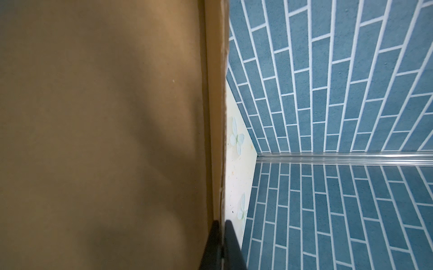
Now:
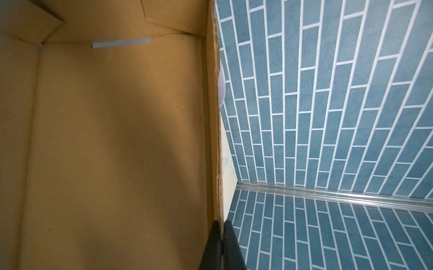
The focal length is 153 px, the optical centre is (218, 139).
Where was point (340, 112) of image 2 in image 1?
[398, 50]
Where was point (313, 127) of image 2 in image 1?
[352, 79]
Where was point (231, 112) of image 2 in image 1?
[241, 78]
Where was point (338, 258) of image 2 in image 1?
[383, 230]
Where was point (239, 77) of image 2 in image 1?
[246, 29]
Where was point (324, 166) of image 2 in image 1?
[365, 126]
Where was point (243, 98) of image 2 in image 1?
[254, 58]
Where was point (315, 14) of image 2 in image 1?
out of view
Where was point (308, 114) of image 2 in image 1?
[346, 63]
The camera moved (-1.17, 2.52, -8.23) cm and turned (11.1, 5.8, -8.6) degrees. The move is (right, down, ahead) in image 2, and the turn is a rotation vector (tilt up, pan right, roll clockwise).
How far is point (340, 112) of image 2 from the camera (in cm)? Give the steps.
Match in image 1: (398, 50)
Lens distortion: small, but non-square pixels can throw off triangulation
Depth by eye ~ 46.1 cm
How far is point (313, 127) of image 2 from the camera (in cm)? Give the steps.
Match in image 1: (352, 79)
Lens distortion: small
Without the rotation = (352, 79) rotated by (-11.1, -5.8, 8.6) degrees = (327, 131)
Disparity in x = 327 - 313 = 14 px
Pixels from centre = 327 - 218 = 109 px
Depth = (focal length * move right - pixels from centre * move ahead) / disparity = (153 * (-1.17) - 109 * (-8.23)) / 14 = (-179.01 - (-897.07)) / 14 = 718.06 / 14 = 51.3 cm
